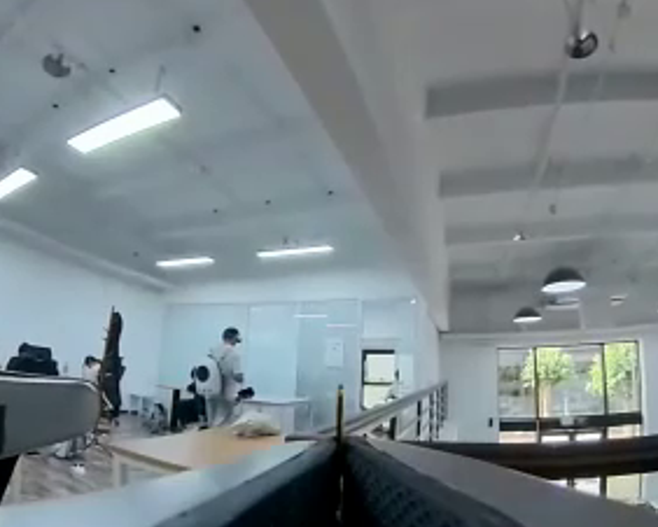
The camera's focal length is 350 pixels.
Input: Along the viewing direction, how far away is the point at <507, 329>?
Options: 0.85 meters | 5.66 meters | 3.01 meters | 1.60 meters
Output: 5.66 meters
Input: What's the distance between the point at <316, 325> and the point at <318, 54>?
Options: 2.40 meters | 0.59 meters | 4.83 meters | 1.19 meters
Output: 4.83 meters
Input: How far would I have to move to get from the point at <507, 329> to the point at <512, 416> in a straight line?
Options: 1.49 meters | 3.08 meters
Output: 1.49 meters
Input: Tell me the distance from the camera to the point at <169, 204>.
Options: 5.40 meters | 2.64 meters | 22.67 meters | 11.07 meters
Output: 5.40 meters
Input: Tell me the distance from the camera to the point at <498, 54>.
Options: 1.19 meters | 2.56 meters | 0.56 meters | 0.26 meters
Output: 2.56 meters
Input: how far apart the point at <169, 204> and the point at <498, 54>
Options: 10.44 meters | 4.97 meters
Output: 4.97 meters
